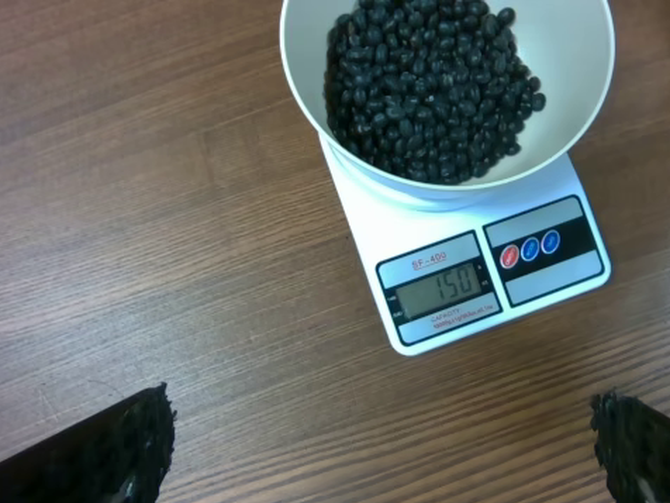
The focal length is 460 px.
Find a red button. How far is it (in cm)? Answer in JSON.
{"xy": [511, 252], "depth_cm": 29.3}
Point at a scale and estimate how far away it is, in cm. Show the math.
Location: (480, 258)
Edge pixels: (359, 251), (577, 176)
Apparent span = √((577 - 359)² + (251 - 176)²) = 231 px
Physical span ≈ 15.1 cm
Depth = focal length × physical span / apparent span = 460 × 15.1 / 231 = 30.1 cm
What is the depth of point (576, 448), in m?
0.292
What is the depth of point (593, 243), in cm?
29.6
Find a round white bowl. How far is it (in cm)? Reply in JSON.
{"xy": [560, 27], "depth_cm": 26.2}
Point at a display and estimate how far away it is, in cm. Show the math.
Location: (427, 295)
Edge pixels: (401, 305), (477, 276)
Apparent span = √((477 - 401)² + (305 - 276)²) = 81 px
Physical span ≈ 5.1 cm
Depth = focal length × physical span / apparent span = 460 × 5.1 / 81 = 29.0 cm
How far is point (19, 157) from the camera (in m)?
0.317
